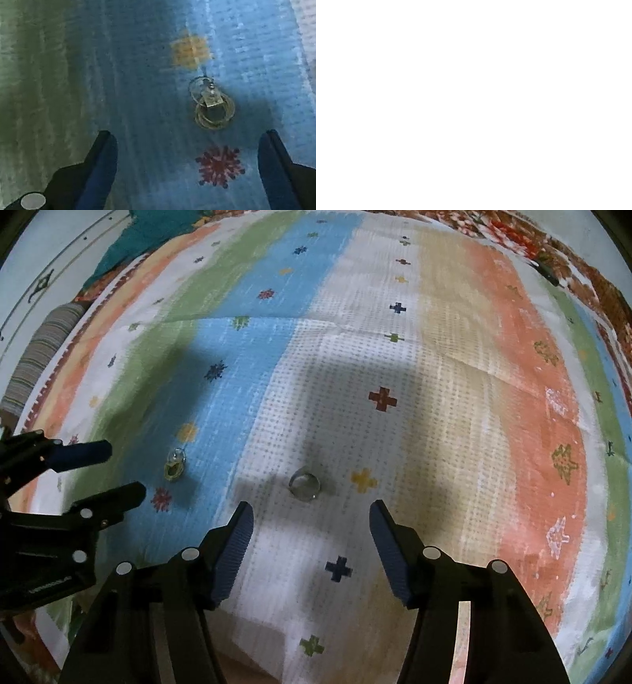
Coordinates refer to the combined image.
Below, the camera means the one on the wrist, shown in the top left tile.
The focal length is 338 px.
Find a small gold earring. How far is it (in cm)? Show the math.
Position in the image: (212, 108)
Opposite edges: (189, 85), (226, 124)
Apparent span = √((226 - 189)² + (124 - 85)²) = 54 px
Actual span ≈ 2.6 cm
Depth = focal length · actual span / apparent span = 338 · 2.6 / 54 = 16.3 cm
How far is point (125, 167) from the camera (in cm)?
15.0
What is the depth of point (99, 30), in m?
0.17
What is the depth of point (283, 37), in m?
0.17
